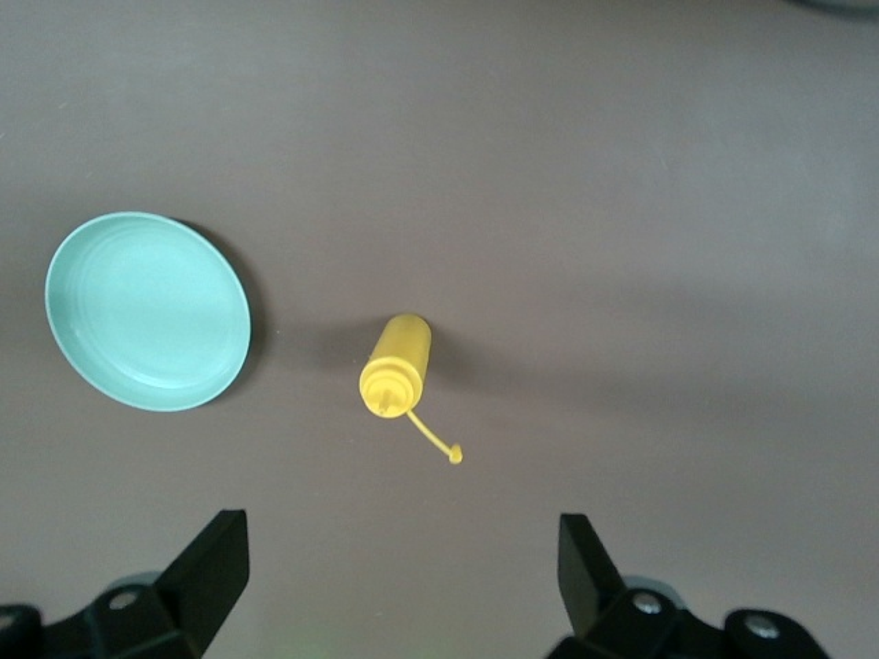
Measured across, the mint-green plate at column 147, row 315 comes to 0.198 meters.
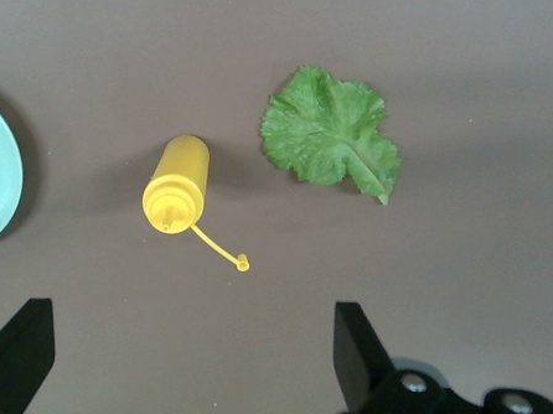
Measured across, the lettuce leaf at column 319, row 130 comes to 0.142 meters.
